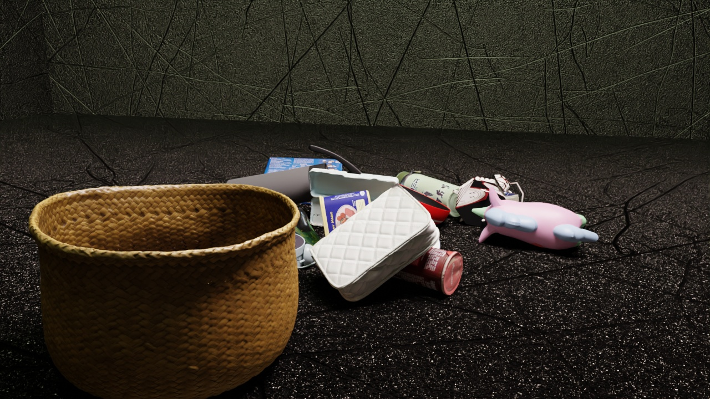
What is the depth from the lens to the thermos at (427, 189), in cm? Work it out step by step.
Opposite edges: (396, 175), (459, 216)
True span across the line of sight ~ 19.6 cm
Span in pixels = sqrt((459 - 396)**2 + (216 - 175)**2) = 75 px
Focal length ~ 510 px
Depth = focal length * true span / span in pixels = 510 * 19.6 / 75 = 133.3 cm
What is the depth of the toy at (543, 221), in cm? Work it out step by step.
Opposite edges: (472, 212), (586, 222)
True span across the line of sight ~ 23.6 cm
Span in pixels = sqrt((586 - 472)**2 + (222 - 212)**2) = 114 px
Depth = focal length * true span / span in pixels = 510 * 23.6 / 114 = 105.6 cm
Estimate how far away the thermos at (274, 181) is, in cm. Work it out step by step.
Opposite edges: (226, 183), (326, 165)
True span across the line of sight ~ 23.7 cm
Span in pixels = sqrt((326 - 226)**2 + (183 - 165)**2) = 102 px
Depth = focal length * true span / span in pixels = 510 * 23.7 / 102 = 118.5 cm
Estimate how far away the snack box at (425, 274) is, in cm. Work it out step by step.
Opposite edges: (399, 272), (454, 291)
True span across the line of sight ~ 9.9 cm
Span in pixels = sqrt((454 - 399)**2 + (291 - 272)**2) = 58 px
Depth = focal length * true span / span in pixels = 510 * 9.9 / 58 = 87.1 cm
